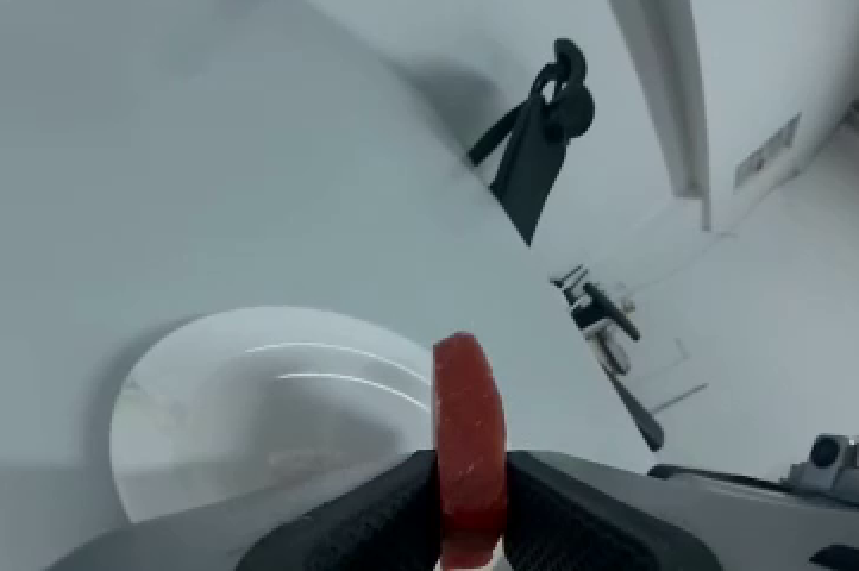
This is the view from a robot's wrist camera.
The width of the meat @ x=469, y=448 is nineteen millimetres.
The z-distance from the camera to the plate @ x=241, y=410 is ninety-five millimetres.
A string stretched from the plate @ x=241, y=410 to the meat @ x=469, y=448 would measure sixty-nine millimetres.
